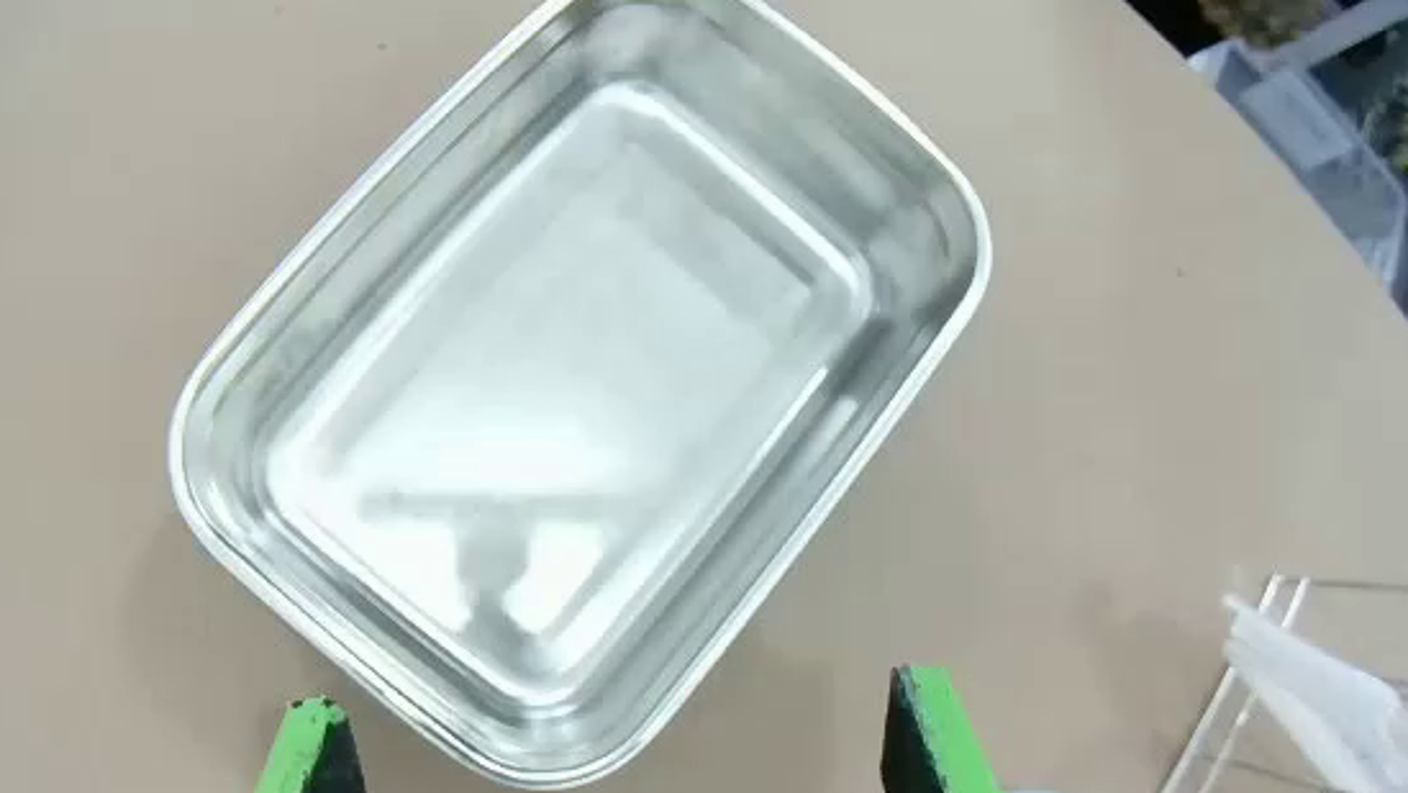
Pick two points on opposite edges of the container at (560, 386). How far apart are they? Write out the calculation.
True span ≈ 12.9 cm
Edges: (366, 172), (800, 544)
Apparent span = √((800 - 366)² + (544 - 172)²) = 572 px
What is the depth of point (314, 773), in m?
0.119
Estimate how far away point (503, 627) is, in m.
0.248
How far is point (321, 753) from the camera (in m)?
0.122
